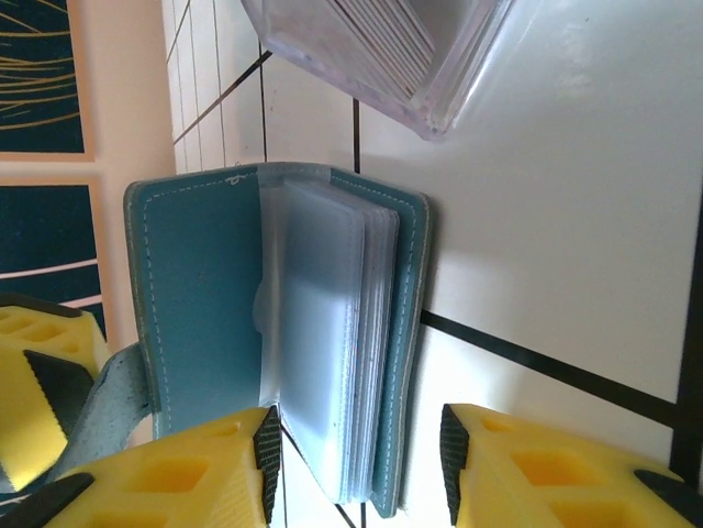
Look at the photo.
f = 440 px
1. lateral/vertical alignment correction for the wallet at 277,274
Shift it 2.7 centimeters left and 0.6 centimeters up.
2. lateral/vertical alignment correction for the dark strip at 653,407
Shift it 4.5 centimeters right and 2.3 centimeters up.
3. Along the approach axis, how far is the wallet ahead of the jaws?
Looks like 6.1 centimeters.
